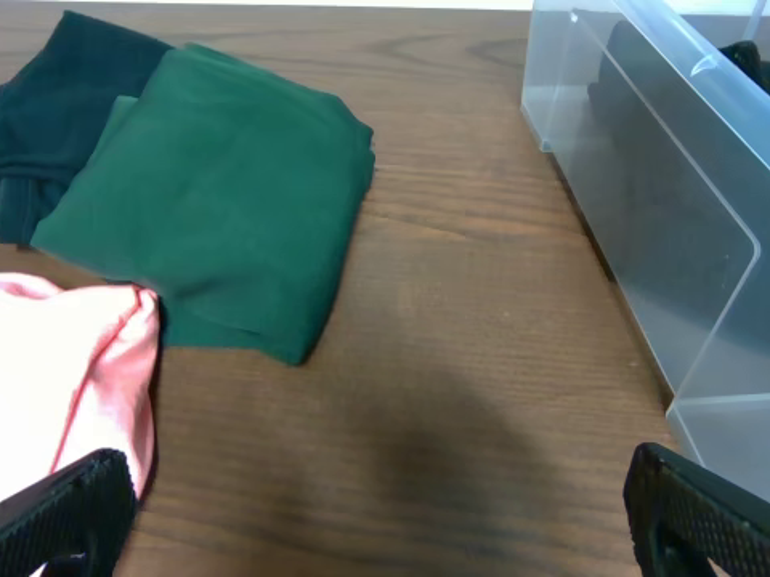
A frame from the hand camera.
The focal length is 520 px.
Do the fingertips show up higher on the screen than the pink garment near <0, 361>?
no

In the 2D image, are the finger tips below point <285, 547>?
no

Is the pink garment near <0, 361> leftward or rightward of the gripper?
left

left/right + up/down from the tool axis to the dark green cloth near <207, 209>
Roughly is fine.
left by 7 centimetres / up by 0 centimetres

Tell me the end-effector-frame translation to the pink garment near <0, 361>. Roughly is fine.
left by 14 centimetres / down by 4 centimetres / forward by 10 centimetres

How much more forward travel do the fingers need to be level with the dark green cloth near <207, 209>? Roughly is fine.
about 16 centimetres

